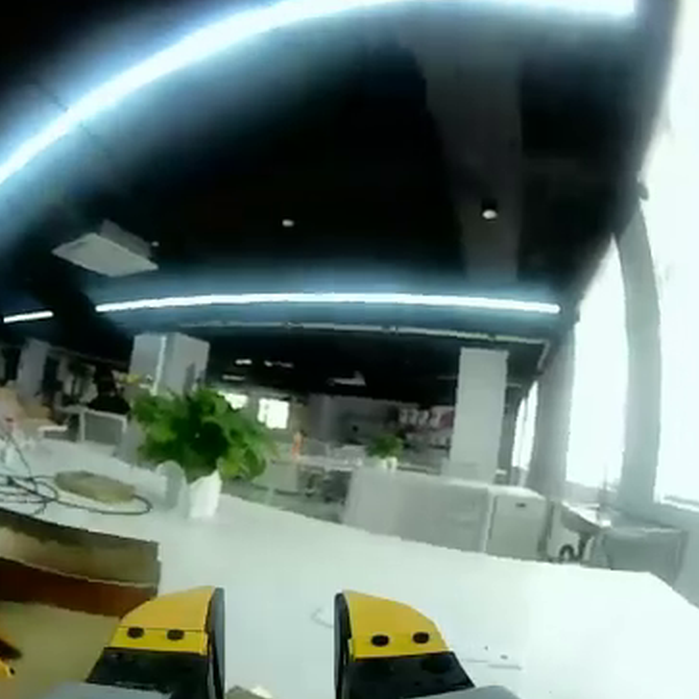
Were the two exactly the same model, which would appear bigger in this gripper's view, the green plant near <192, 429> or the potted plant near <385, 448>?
The green plant
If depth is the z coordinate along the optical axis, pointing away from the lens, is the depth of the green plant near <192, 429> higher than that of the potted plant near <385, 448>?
No
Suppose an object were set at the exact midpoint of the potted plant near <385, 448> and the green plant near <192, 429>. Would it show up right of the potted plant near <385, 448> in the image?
No
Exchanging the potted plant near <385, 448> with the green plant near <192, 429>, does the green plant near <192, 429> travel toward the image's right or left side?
Right
